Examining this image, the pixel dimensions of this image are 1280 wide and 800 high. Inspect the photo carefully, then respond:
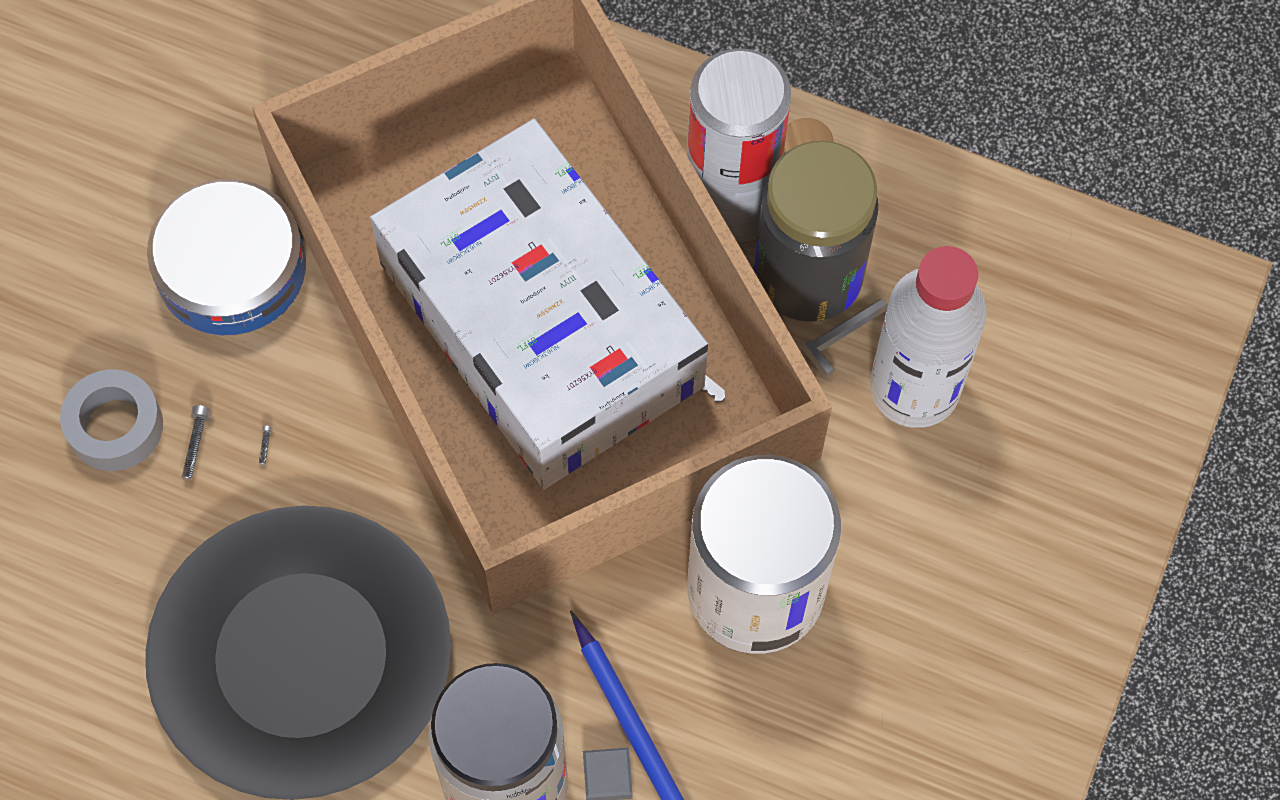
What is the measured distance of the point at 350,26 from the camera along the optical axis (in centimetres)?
138.8

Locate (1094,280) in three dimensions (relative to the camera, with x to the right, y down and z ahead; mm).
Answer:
(259, -68, 1327)

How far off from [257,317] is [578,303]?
0.610 ft

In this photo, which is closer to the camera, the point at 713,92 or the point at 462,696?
the point at 462,696

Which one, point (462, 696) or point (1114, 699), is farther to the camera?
point (1114, 699)

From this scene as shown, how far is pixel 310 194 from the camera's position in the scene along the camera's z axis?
126.1 centimetres

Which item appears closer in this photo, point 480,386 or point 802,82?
point 480,386

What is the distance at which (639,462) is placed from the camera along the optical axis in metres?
1.279

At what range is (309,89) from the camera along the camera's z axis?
1.286 meters

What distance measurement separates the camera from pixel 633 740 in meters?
1.213

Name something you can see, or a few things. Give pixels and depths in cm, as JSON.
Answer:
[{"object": "can", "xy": [738, 132], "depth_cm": 121.3}, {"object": "plate", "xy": [297, 652], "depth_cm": 123.6}]

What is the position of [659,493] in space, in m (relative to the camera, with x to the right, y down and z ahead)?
(0.010, 0.048, 1.204)

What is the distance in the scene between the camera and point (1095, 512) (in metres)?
1.273

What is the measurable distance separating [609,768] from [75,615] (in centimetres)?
29.9

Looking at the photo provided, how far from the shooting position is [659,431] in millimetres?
1286

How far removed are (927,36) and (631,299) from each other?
1050 millimetres

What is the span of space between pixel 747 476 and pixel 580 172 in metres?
0.267

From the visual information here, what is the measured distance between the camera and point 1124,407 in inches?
51.06
